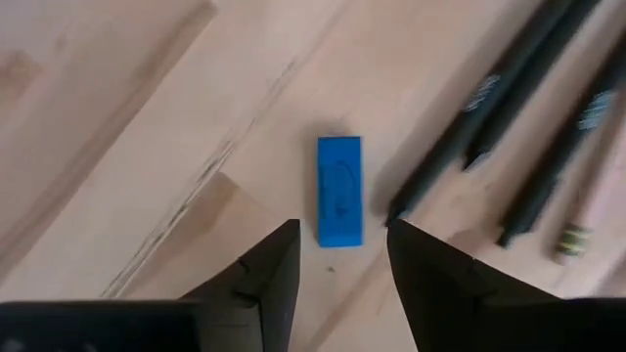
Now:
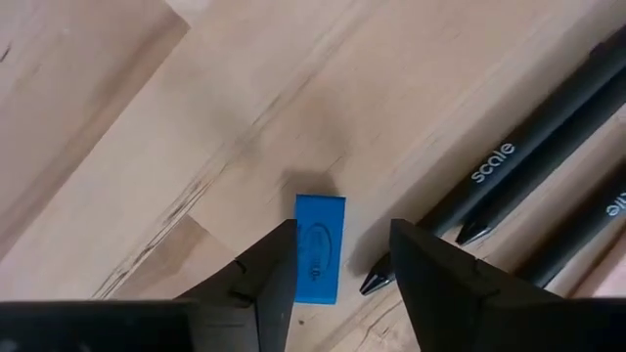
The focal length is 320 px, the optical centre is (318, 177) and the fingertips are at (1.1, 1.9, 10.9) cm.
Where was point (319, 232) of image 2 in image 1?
[341, 169]
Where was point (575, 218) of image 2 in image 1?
[559, 138]
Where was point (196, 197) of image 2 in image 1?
[227, 153]
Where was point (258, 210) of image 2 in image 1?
[284, 159]
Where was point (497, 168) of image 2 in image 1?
[486, 97]
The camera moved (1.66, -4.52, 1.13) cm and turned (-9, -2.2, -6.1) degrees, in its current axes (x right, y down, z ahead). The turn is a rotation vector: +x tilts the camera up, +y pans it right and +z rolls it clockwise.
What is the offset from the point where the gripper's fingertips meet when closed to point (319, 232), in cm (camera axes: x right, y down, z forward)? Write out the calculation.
Same point in image 1: (341, 169)
Lens distortion: small
Corrected for the turn = (341, 169) rotated by (9, 2.2, 6.1) degrees = (357, 121)
Disparity in y = 121 - 232 = -111 px
Pixels from centre = 121 - 177 = -56 px
Depth = (focal length * move down - pixels from centre * move ahead) / disparity = (320 * (-4.52) - (-56) * 1.13) / (-111) = (-1446.4 - (-63.28)) / (-111) = -1383.12 / (-111) = 12.5 cm
Right of the camera = (x - centre x) * depth / focal length = (319 - 318) * 12.5 / 320 = 0.0 cm
Down from the camera = (y - centre y) * depth / focal length = (232 - 177) * 12.5 / 320 = 2.1 cm
From the fingertips = (right, down, depth) - fingertips = (0.0, 2.1, 12.5) - (1.1, 1.9, 10.9) = (-1.1, 0.2, 1.6) cm
Is that point where the fingertips would close? maybe
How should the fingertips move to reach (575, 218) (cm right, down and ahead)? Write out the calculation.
Same point in image 1: (559, 138)
Lens distortion: small
Corrected for the turn = (559, 138) rotated by (9, 2.2, 6.1) degrees = (591, 112)
Disparity in y = 112 - 218 = -106 px
Pixels from centre = 112 - 177 = -65 px
Depth = (focal length * move down - pixels from centre * move ahead) / disparity = (320 * (-4.52) - (-65) * 1.13) / (-106) = (-1446.4 - (-73.45)) / (-106) = -1372.95 / (-106) = 13.0 cm
Right of the camera: about 10.6 cm
Down from the camera: about 1.7 cm
From the fingertips = (right, down, depth) - fingertips = (10.6, 1.7, 13.0) - (1.1, 1.9, 10.9) = (9.5, -0.2, 2.1) cm
Is that point where the fingertips would close? no
